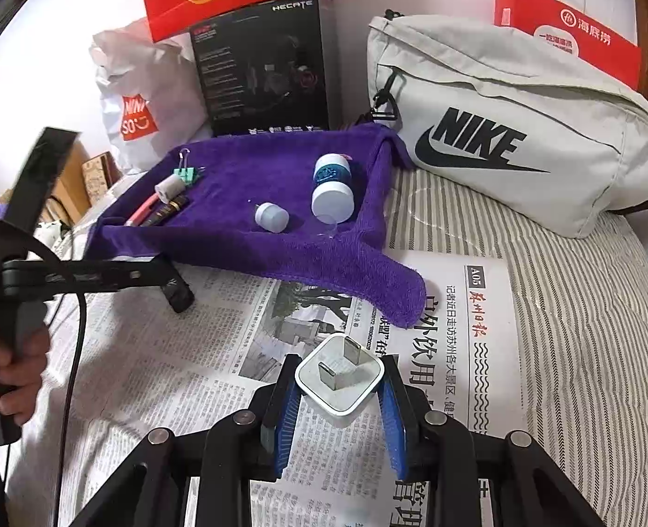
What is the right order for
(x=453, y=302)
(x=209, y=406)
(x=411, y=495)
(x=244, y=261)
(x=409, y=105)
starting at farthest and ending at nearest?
(x=409, y=105) > (x=244, y=261) > (x=453, y=302) > (x=209, y=406) > (x=411, y=495)

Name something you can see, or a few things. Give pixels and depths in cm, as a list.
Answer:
- white plug adapter (340, 383): 9.8 cm
- Nike bag (511, 141): 20.6 cm
- black headset box (264, 66): 34.4 cm

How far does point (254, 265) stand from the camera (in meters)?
0.217

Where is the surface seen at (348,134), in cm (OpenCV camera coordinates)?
(2.8, -15.9, 32.7)

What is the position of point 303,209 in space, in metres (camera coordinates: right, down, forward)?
(-0.020, -0.052, 0.274)

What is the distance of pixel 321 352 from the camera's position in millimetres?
106

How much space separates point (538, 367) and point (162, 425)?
0.819 feet

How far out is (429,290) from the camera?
191mm

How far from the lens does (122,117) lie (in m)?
0.366

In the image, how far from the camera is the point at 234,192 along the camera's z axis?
317 millimetres

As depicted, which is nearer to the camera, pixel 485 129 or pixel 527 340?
pixel 527 340

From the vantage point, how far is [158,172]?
0.364 metres

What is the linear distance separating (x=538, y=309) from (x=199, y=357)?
0.252 m

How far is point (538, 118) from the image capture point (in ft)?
0.599

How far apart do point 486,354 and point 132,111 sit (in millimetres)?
555

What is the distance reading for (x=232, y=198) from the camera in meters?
0.309

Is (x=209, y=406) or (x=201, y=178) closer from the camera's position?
(x=209, y=406)

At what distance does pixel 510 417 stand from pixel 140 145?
0.592 metres
